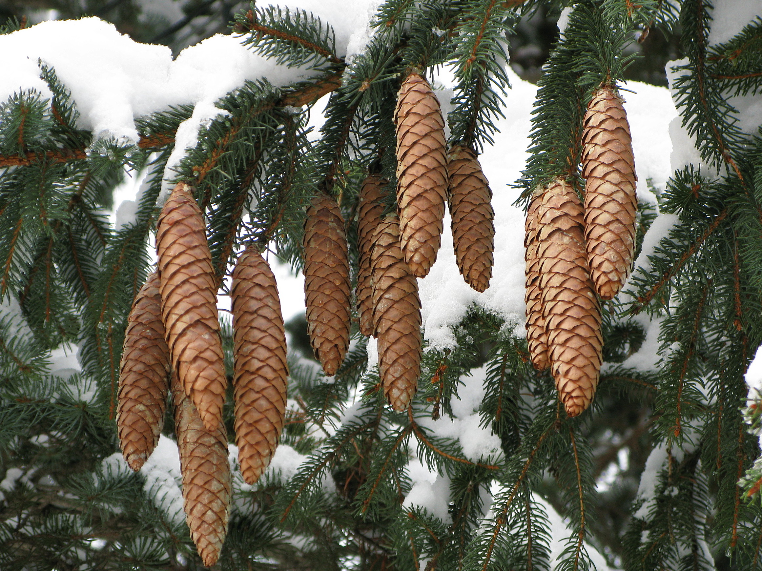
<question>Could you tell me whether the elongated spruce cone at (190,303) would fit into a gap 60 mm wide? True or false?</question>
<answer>true</answer>
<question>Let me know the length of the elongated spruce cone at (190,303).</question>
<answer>135 mm</answer>
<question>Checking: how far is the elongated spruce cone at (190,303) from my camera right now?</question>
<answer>479 mm</answer>
